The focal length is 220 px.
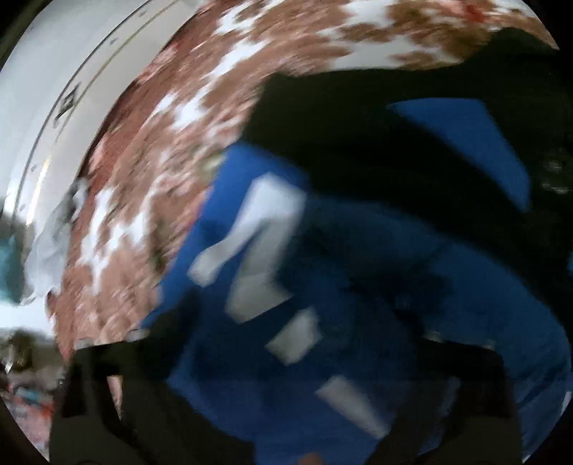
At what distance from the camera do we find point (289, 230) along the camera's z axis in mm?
146

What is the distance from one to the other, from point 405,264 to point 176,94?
0.418 meters

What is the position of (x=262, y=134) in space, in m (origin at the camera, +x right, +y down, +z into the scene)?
(-0.020, -0.081, 0.166)

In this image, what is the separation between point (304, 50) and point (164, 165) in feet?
0.777

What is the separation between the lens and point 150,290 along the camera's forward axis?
20.9 centimetres

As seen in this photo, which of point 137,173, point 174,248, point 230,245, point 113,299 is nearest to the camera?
point 230,245

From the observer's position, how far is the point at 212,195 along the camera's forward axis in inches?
6.76

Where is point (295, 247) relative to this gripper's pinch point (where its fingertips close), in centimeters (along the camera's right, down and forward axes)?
(0.5, -2.7, 1.4)

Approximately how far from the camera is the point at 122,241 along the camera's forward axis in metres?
0.259

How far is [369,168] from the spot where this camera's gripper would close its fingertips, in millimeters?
96

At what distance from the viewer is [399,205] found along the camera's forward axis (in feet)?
0.405

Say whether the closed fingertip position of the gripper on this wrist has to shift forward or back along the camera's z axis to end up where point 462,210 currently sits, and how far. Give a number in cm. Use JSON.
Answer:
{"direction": "back", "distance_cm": 2.4}

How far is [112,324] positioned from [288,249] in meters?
0.305

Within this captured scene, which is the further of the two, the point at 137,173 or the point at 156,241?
the point at 137,173

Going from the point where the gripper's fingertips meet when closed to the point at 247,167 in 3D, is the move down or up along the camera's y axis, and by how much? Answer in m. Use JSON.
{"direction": "up", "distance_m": 0.088}

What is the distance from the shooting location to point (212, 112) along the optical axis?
240mm

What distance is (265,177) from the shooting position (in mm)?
158

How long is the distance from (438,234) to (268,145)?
0.137 metres

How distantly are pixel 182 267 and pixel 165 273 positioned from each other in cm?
5.0

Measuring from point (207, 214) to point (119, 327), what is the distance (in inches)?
9.19

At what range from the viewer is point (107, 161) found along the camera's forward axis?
1.186 feet

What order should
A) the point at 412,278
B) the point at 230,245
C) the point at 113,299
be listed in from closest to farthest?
the point at 412,278 → the point at 230,245 → the point at 113,299

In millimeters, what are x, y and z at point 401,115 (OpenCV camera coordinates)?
(85, -87, 129)

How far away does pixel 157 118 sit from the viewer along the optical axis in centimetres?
30.3

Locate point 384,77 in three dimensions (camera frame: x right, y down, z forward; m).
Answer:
(0.085, -0.137, 0.143)

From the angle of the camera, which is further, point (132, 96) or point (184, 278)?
point (132, 96)

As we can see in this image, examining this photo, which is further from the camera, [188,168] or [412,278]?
[188,168]
